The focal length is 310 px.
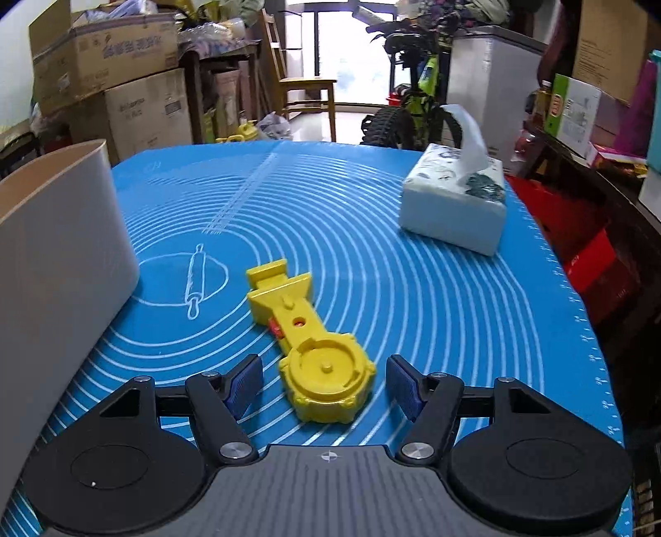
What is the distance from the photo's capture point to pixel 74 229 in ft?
0.43

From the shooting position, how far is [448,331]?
0.19m

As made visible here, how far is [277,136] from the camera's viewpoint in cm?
152.3

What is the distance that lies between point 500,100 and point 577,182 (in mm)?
470

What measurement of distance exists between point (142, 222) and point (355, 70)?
292.0cm

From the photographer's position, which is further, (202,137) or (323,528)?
(202,137)

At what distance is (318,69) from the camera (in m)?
2.35

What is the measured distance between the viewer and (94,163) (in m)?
0.13

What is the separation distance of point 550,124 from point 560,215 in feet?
0.98

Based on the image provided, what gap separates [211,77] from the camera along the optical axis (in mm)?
1045

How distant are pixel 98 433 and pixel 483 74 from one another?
1.43m

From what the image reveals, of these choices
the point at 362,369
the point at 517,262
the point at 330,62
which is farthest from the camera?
the point at 330,62

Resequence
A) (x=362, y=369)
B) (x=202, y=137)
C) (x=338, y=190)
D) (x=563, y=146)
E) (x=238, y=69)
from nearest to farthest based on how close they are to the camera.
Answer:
(x=362, y=369)
(x=338, y=190)
(x=563, y=146)
(x=202, y=137)
(x=238, y=69)

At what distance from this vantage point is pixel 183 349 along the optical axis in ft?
0.57

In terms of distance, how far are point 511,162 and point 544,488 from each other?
1265mm

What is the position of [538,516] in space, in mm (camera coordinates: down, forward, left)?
(38, 32, -35)

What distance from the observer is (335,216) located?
0.28 m

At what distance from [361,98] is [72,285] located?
3093mm

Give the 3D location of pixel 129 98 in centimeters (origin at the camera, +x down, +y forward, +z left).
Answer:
(-57.3, 63.5, 60.6)

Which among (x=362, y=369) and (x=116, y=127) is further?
(x=116, y=127)

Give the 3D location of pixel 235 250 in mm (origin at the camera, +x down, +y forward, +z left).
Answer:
(-33, 248, 81)

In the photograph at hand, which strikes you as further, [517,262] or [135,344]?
[517,262]

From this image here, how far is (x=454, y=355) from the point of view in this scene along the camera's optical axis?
0.17 meters
